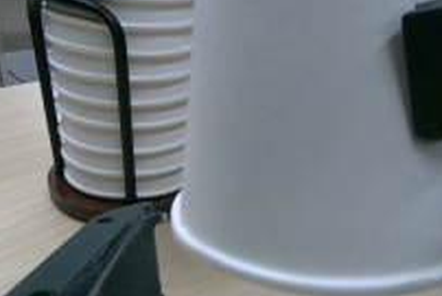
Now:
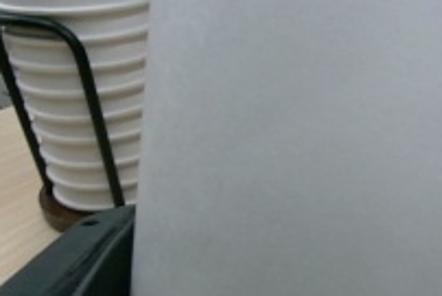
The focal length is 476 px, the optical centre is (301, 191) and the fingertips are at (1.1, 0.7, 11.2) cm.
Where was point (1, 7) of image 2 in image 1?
out of view
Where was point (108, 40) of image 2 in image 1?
[148, 30]
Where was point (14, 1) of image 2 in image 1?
out of view
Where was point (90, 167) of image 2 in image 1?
[108, 153]
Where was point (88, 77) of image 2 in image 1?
[123, 63]
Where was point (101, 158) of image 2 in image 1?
[120, 146]
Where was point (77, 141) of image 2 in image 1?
[99, 125]
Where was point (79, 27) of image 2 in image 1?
[122, 13]
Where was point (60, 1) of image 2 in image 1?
out of view
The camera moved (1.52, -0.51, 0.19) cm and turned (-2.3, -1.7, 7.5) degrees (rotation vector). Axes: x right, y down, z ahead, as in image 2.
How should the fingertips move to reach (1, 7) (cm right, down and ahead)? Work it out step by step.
In image 1: out of view, so can't triangulate
Depth by eye ≈ 22.8 cm
Right of the camera ≈ -14.6 cm
Down from the camera ≈ -8.9 cm
Offset = (right, down, depth) - fingertips = (-14.6, -8.9, 22.8) - (1.1, 0.7, 11.2) = (-15.7, -9.6, 11.6) cm
Would closing now pinch that exact spot? no
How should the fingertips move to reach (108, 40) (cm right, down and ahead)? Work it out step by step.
In image 1: (148, 30)
Lens distortion: small
Corrected for the turn = (148, 30) rotated by (2.3, 1.7, -7.5) degrees = (140, 31)
Shift in x = 140 - 108 = 32 px
Pixels from centre = 140 - 301 = -161 px
Depth = (focal length · move right - pixels from centre · move ahead) / shift = (476 · 1.52 - (-161) · 0.19) / 32 = (723.52 - (-30.59)) / 32 = 754.11 / 32 = 23.6 cm
Right of the camera = (x - centre x) · depth / focal length = (108 - 301) · 23.6 / 476 = -9.6 cm
Down from the camera = (y - centre y) · depth / focal length = (40 - 191) · 23.6 / 476 = -7.5 cm
Offset = (right, down, depth) - fingertips = (-9.6, -7.5, 23.6) - (1.1, 0.7, 11.2) = (-10.7, -8.2, 12.4) cm
Would closing now pinch that exact spot? no
